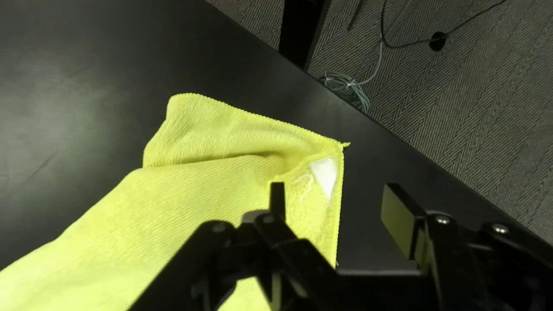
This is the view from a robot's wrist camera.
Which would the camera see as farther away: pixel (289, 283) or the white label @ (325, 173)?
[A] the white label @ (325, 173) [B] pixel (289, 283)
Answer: A
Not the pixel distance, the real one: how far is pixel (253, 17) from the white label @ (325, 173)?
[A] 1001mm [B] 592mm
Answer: A
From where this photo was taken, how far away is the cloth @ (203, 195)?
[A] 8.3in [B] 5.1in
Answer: A
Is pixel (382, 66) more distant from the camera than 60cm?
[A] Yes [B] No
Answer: A
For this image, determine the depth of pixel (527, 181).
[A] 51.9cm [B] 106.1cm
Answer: B
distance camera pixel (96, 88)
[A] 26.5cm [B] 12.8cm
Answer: A
